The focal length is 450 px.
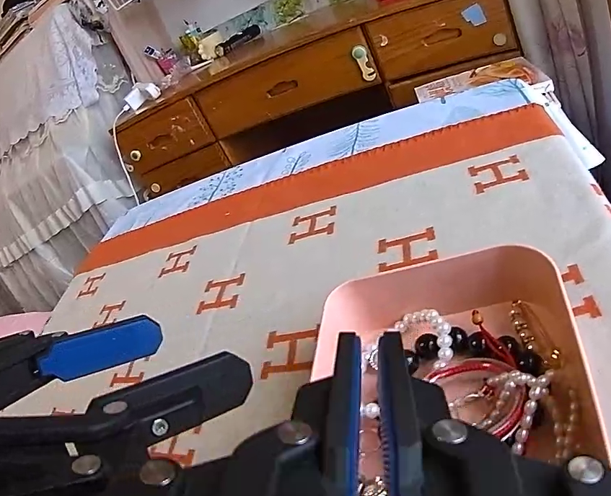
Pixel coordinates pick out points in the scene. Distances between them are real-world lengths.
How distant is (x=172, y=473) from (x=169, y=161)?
131.0 cm

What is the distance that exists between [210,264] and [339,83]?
0.73 m

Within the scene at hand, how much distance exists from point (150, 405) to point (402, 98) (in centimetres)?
102.2

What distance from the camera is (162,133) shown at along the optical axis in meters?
1.22

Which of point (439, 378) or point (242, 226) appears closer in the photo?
point (439, 378)

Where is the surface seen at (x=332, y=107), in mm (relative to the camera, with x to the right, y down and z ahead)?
(64, -363, 1097)

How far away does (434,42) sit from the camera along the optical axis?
0.90m

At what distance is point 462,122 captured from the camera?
440 millimetres

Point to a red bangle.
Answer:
(472, 366)

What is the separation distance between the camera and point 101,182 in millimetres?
1350

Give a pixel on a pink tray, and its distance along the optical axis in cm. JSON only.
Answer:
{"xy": [508, 254], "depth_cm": 21.9}

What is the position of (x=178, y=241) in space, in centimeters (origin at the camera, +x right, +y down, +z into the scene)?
(-15.7, -0.7, 52.8)

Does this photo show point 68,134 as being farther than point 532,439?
Yes

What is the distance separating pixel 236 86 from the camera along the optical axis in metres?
1.09

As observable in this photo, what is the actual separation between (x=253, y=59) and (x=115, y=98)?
25.36 inches

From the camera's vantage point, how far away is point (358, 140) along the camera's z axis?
0.53 metres

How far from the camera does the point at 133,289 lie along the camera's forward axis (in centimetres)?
49.2

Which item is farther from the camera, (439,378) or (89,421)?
(439,378)

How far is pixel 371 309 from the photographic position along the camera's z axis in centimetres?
26.5
